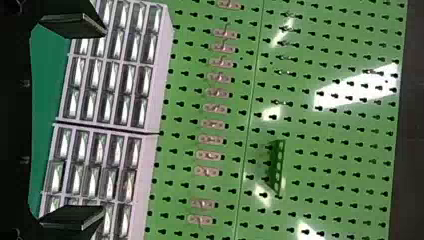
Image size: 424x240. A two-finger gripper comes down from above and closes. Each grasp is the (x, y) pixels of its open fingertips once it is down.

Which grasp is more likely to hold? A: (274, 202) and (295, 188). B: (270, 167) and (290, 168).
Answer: B

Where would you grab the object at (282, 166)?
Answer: [[270, 163], [291, 170]]

